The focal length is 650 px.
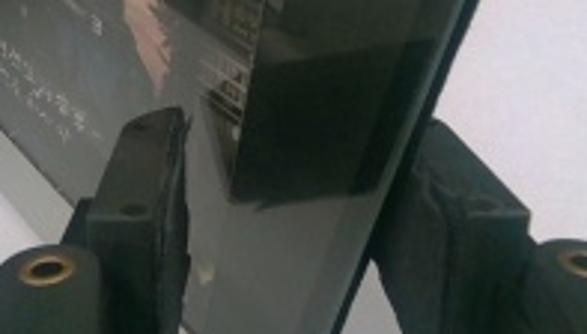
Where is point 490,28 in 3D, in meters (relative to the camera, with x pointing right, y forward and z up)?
(0.075, 0.256, 0.054)

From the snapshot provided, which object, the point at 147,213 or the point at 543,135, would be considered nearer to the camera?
the point at 147,213

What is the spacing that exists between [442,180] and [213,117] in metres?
0.03

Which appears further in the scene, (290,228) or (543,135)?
(543,135)

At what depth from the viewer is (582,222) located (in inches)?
7.89

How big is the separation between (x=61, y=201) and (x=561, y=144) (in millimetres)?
157

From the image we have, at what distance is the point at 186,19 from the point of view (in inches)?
3.47

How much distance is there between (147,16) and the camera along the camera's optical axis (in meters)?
0.09

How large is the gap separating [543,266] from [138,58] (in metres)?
0.07

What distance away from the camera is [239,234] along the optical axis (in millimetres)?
97

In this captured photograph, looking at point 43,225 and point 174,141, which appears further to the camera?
point 43,225

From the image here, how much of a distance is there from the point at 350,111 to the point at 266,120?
0.044 feet

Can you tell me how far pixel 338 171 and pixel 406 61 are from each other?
1.8cm

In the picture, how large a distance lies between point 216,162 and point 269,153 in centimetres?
1.2

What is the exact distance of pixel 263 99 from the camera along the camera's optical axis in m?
0.08

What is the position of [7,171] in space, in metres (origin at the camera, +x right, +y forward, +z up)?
(-0.084, 0.183, -0.001)

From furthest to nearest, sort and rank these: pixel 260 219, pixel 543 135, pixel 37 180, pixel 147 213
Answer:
pixel 543 135 → pixel 37 180 → pixel 260 219 → pixel 147 213

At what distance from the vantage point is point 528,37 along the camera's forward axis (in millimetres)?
254

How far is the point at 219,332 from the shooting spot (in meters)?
0.12

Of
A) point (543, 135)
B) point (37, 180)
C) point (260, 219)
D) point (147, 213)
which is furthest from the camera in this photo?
point (543, 135)

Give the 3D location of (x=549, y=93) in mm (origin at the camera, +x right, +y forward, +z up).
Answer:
(89, 235, 26)

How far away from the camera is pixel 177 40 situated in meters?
0.09

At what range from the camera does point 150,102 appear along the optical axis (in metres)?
0.10
